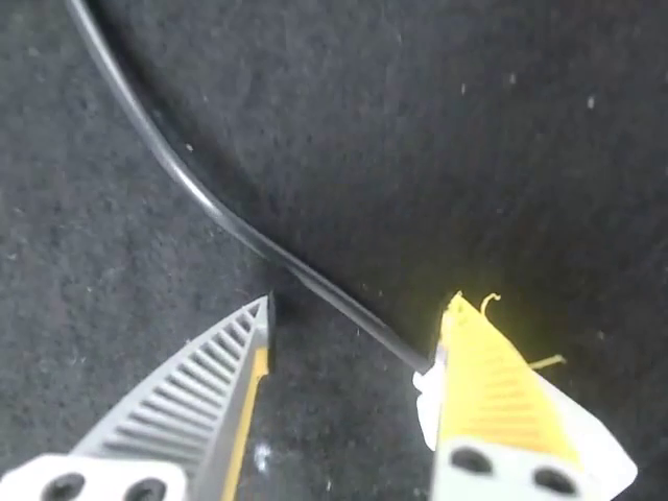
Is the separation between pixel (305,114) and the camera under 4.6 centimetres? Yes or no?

no

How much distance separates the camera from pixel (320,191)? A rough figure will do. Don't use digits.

eleven centimetres

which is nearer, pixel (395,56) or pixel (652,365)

pixel (395,56)

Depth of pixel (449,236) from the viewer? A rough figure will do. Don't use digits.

twelve centimetres

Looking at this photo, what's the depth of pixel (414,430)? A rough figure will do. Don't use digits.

fourteen centimetres

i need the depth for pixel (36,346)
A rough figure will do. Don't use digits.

thirteen centimetres

